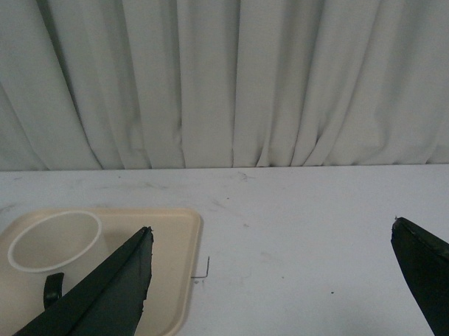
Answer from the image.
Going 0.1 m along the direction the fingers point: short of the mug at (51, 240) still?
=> Yes.
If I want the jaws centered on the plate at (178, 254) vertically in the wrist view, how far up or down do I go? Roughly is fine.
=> 0.27 m down.
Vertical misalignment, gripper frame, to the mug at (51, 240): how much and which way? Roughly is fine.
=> 0.21 m down.
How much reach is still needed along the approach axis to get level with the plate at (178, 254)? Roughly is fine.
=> ~0.23 m.
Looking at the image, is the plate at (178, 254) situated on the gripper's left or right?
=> Left.
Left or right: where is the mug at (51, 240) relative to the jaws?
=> Left.
